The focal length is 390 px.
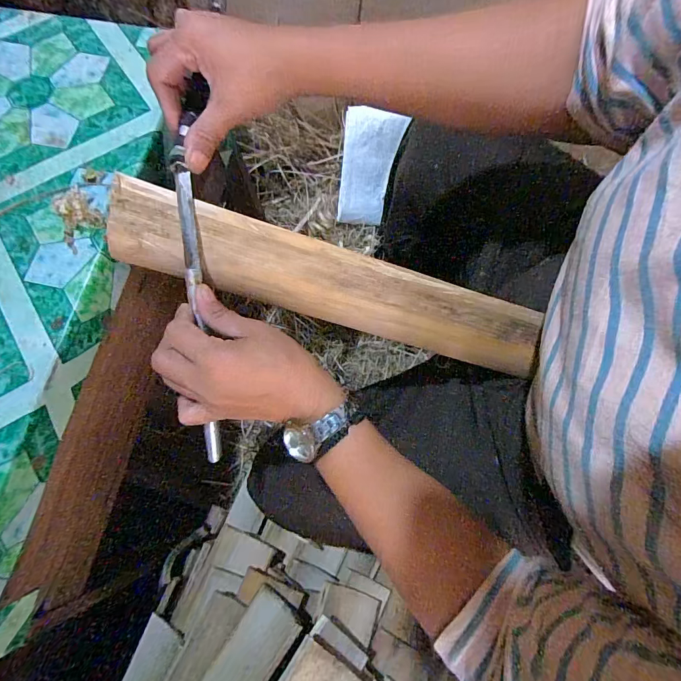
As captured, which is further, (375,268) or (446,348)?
(446,348)

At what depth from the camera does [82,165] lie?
1.095 feet

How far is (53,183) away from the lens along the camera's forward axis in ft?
1.082

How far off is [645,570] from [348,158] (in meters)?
0.627

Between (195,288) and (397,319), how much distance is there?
17.0cm

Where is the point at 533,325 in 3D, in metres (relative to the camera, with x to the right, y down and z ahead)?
(0.175, -0.014, 0.352)

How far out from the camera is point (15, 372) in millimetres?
282

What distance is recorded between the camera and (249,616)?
0.410 meters

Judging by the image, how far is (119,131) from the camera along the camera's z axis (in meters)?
0.343

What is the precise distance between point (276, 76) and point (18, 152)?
0.242m

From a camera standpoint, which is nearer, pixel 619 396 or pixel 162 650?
pixel 619 396

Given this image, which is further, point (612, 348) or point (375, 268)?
point (375, 268)

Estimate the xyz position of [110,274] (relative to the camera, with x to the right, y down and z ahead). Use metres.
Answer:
(-0.190, -0.054, 0.318)

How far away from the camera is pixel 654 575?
175mm

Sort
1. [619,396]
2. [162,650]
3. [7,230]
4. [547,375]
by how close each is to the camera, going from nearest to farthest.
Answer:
[619,396]
[547,375]
[7,230]
[162,650]

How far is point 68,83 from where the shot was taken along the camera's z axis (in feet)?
1.189

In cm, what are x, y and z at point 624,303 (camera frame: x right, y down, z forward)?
(15.9, -2.1, 21.6)

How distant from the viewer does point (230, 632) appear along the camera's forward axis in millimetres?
411

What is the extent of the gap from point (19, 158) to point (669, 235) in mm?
478

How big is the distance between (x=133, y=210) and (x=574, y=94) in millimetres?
338

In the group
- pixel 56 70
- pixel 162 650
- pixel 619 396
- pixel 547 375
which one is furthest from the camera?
pixel 162 650

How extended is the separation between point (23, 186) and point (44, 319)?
129mm

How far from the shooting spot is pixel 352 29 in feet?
0.945
